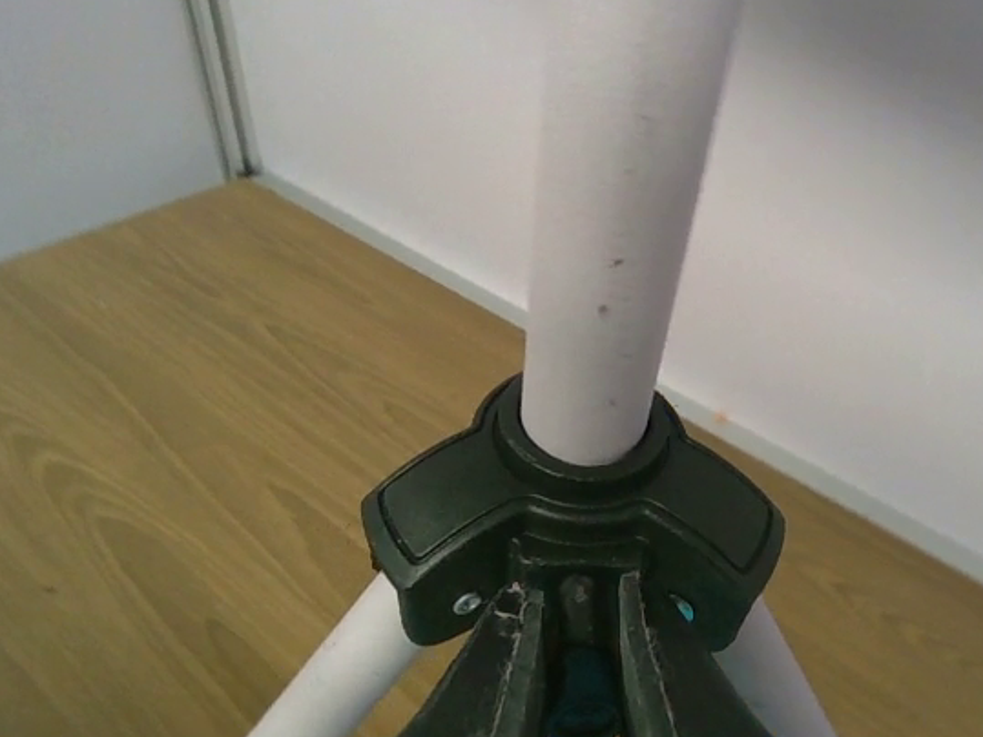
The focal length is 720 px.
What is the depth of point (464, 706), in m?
0.063
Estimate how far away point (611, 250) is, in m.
0.078
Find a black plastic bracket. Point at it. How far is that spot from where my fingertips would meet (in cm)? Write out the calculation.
Where the fingertips would meet: pixel (582, 626), depth ~ 9.6 cm
Black plastic bracket: pixel (486, 513), depth ~ 9.8 cm
Forward = object depth - fingertip depth = 9.8 - 9.6 = 0.2 cm
Right of the fingertips ~ -1.3 cm
Down from the fingertips ~ -1.5 cm
Total distance = sqrt(forward**2 + right**2 + down**2) = sqrt(0.2**2 + (-1.3)**2 + (-1.5)**2) = 2.0 cm
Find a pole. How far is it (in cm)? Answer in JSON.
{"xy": [367, 650], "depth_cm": 10.8}
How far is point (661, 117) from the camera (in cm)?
6.9
